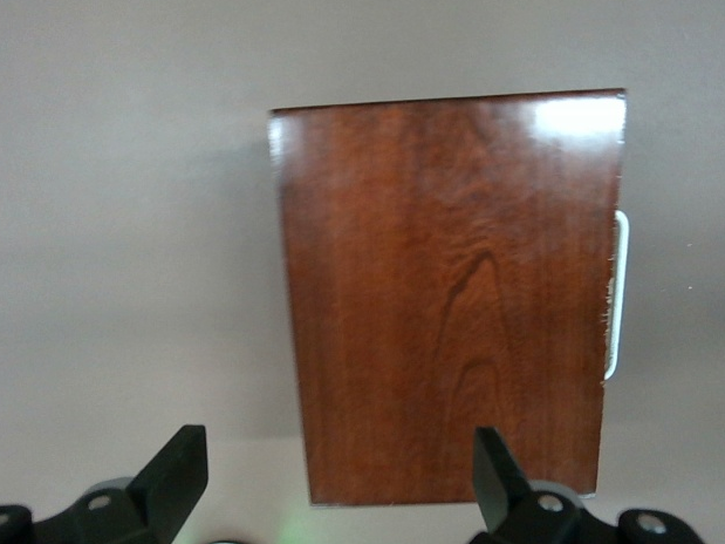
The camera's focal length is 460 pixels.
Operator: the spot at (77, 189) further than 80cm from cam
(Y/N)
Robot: N
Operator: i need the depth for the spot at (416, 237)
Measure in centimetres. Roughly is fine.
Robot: 35cm
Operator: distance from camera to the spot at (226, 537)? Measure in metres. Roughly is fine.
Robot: 0.68m
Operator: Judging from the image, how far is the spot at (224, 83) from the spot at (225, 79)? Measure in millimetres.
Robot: 5mm
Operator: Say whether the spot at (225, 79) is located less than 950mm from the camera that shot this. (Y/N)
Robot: Y
